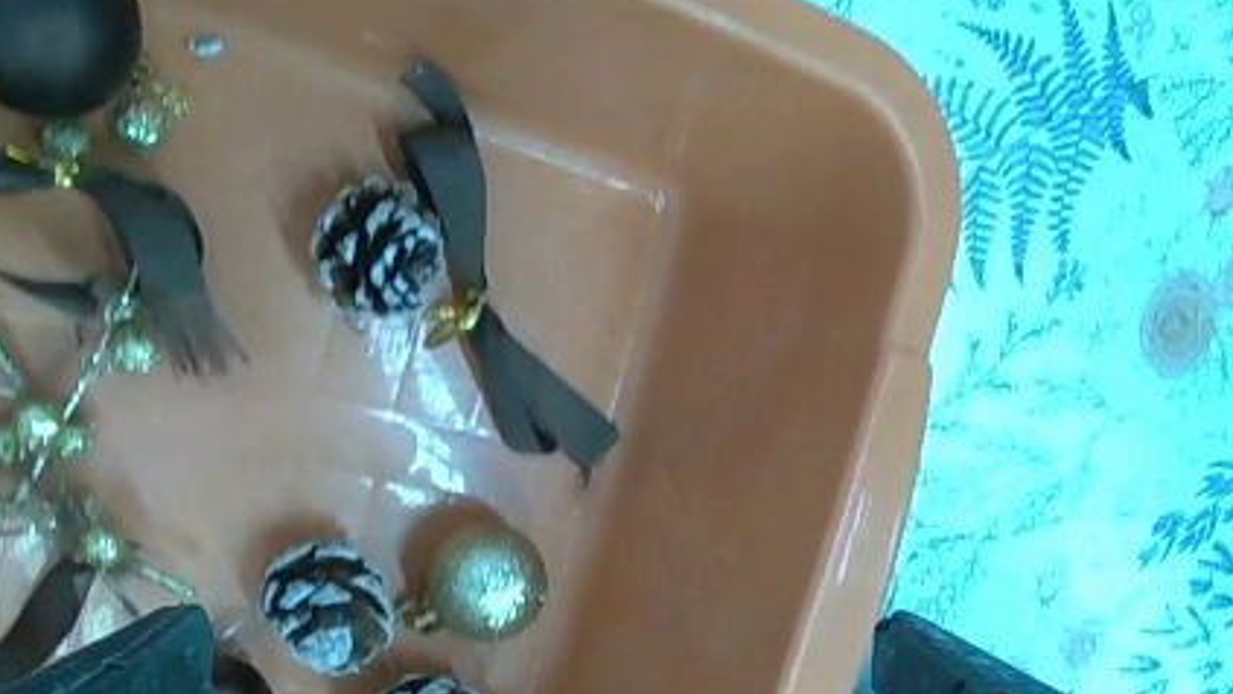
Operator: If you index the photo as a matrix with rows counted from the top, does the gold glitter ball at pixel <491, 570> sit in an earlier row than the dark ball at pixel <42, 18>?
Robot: no
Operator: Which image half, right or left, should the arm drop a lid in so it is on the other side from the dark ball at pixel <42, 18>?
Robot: right
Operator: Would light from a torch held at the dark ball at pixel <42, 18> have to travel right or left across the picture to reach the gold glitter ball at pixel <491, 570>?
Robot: right
